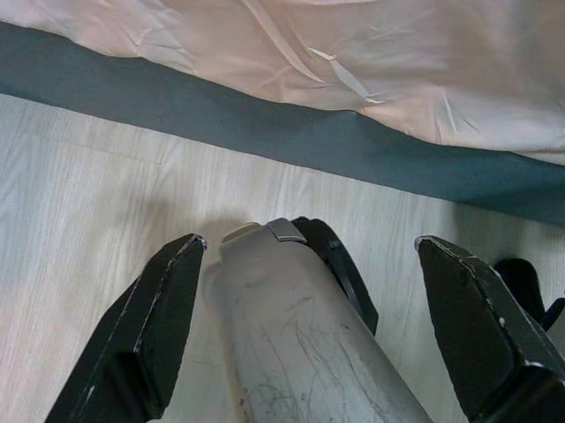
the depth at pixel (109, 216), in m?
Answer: 0.500 meters
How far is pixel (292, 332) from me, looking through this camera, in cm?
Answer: 12.6 centimeters
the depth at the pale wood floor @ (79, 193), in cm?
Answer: 50.4 centimeters
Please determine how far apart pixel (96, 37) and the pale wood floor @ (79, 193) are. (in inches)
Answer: 11.9 inches
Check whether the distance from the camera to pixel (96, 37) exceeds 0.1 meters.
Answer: yes
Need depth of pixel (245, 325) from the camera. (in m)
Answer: 0.141 meters
